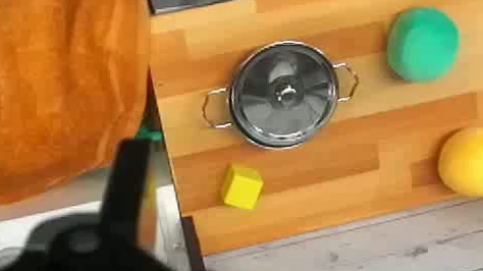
### If the yellow ball at x=474, y=162 were pulled directly toward the yellow cube at x=242, y=187, would it move to the left or right in the image? Return JSON.
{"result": "left"}

### Relative to the yellow ball at x=474, y=162, is steering to the right a move toward or away from it? Return JSON.
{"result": "toward"}

### A vertical line sweeps across the photo from right to left. Which does it reach last, the green ball at x=423, y=45 or the yellow cube at x=242, y=187? Return JSON.
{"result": "the yellow cube"}

